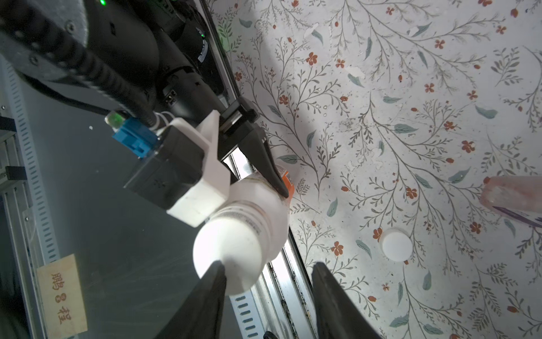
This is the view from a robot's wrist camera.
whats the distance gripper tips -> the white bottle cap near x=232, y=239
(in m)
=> The fingertips are 0.027 m from the white bottle cap near x=232, y=239.
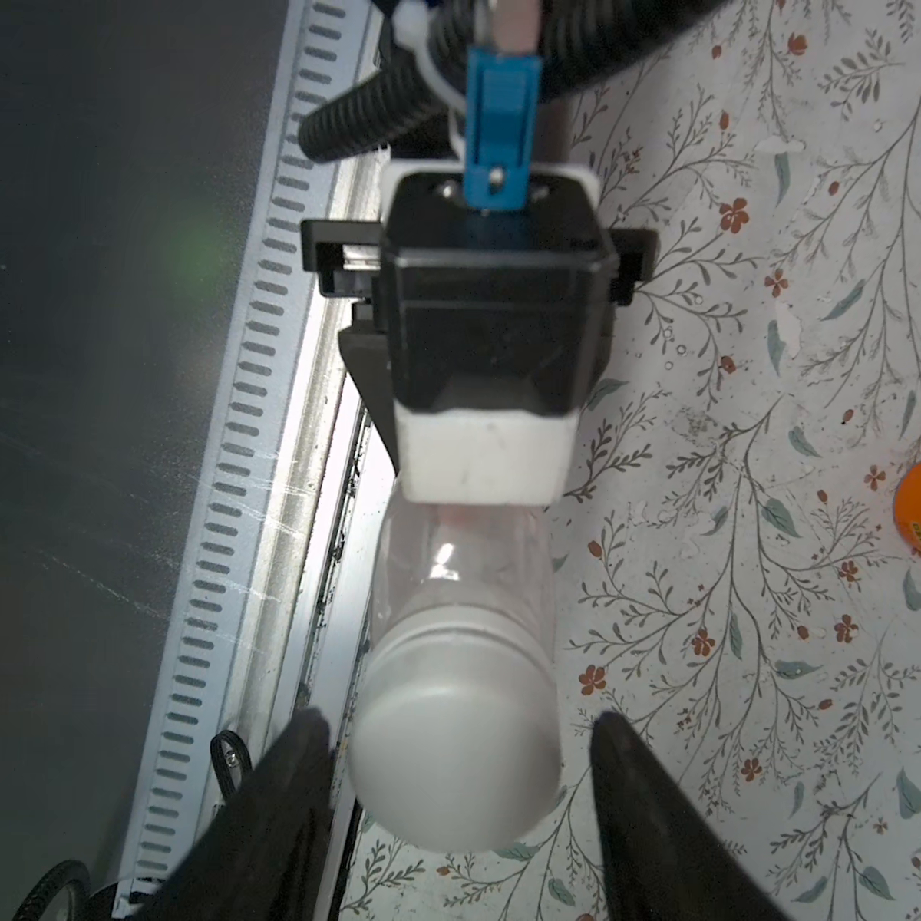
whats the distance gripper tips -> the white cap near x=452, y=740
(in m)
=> The fingertips are 0.011 m from the white cap near x=452, y=740.
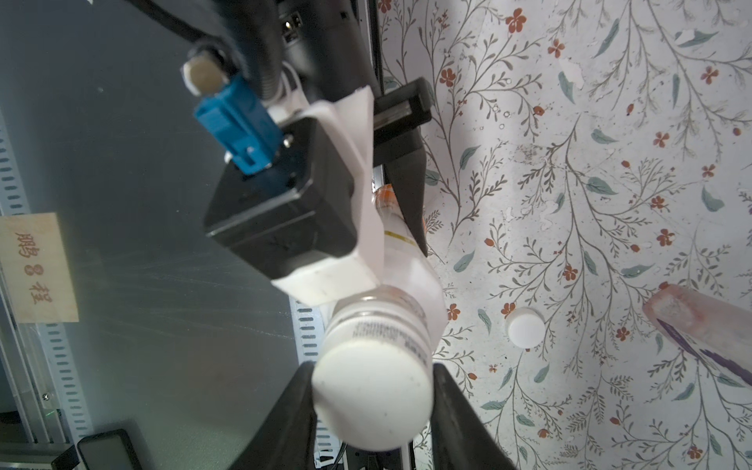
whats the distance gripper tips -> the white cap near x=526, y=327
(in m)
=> The fingertips are 0.259 m from the white cap near x=526, y=327.
